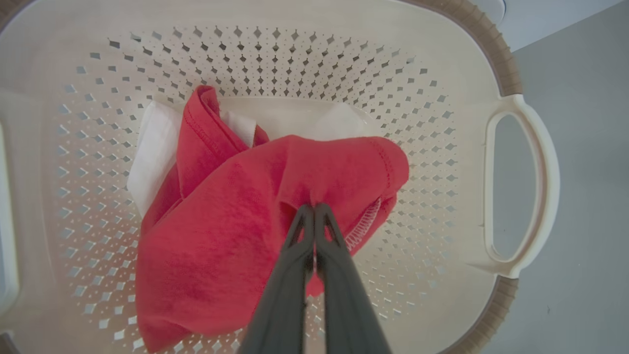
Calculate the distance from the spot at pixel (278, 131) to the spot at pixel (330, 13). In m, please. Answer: My estimate is 0.123 m.
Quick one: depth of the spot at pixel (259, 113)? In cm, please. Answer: Roughly 23.8 cm from the viewpoint.
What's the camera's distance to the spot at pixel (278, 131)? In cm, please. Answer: Roughly 24.8 cm.
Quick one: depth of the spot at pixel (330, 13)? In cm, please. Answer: 14.7 cm from the camera.
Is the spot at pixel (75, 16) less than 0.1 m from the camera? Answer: No
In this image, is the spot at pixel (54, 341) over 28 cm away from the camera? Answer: No
